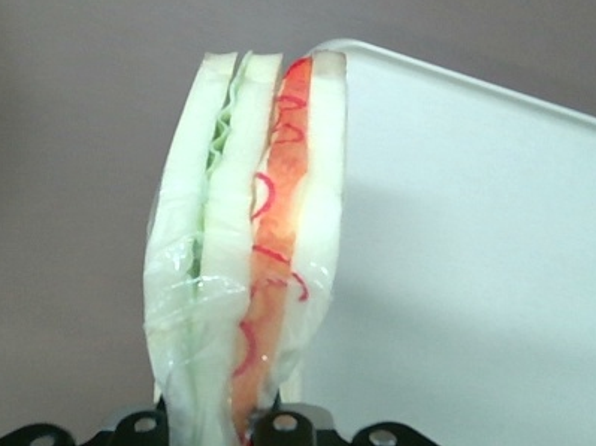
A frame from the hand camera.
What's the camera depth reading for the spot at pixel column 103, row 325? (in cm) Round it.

39 cm.

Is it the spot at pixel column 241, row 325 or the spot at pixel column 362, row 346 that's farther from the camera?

The spot at pixel column 362, row 346, I'd say.

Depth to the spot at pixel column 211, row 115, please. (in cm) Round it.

It's roughly 17 cm from the lens.

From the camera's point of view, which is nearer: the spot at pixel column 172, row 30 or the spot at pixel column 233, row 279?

The closer one is the spot at pixel column 233, row 279.

